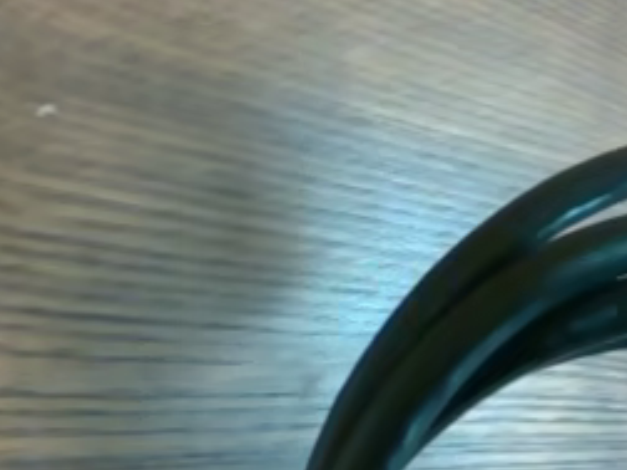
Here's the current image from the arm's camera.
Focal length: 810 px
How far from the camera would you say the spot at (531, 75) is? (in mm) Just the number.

169

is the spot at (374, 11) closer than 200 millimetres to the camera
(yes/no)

Yes.

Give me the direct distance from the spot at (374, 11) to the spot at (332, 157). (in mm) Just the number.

26

